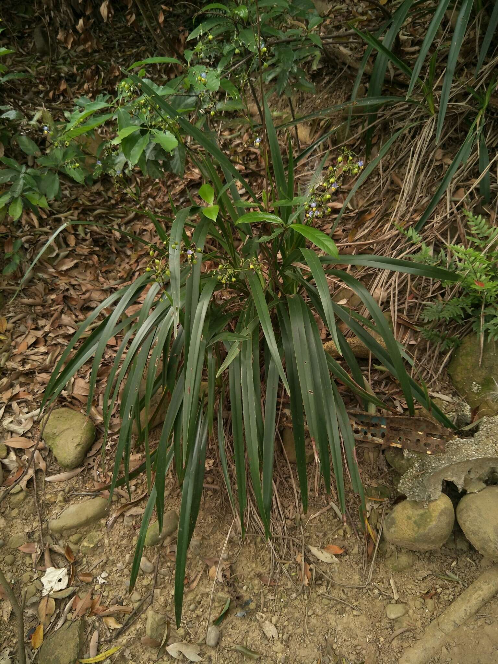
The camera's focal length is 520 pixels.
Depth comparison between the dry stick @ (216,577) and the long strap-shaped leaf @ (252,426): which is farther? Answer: dry stick
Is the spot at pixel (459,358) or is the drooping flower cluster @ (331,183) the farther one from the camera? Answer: spot at pixel (459,358)
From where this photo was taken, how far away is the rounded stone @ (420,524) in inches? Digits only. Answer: 34.3
